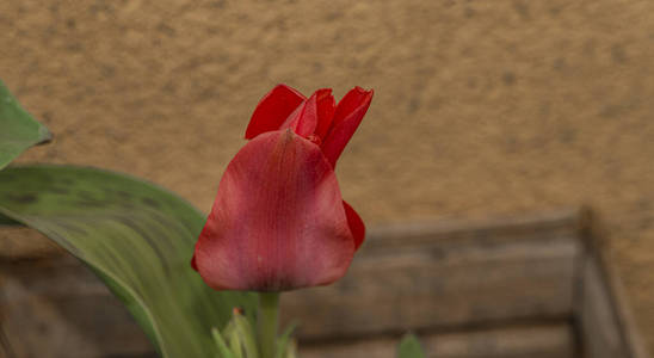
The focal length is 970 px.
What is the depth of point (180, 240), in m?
0.351
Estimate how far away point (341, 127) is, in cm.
27.9
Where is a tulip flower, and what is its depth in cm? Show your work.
Pixel: (285, 197)
Edges: (250, 288), (328, 90)
Span in pixels = √((328 − 250)² + (288 − 90)²) = 213 px
True span ≈ 6.2 cm
Distance = focal length × true span / span in pixels = 970 × 6.2 / 213 = 28.2 cm
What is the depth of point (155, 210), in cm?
35.4
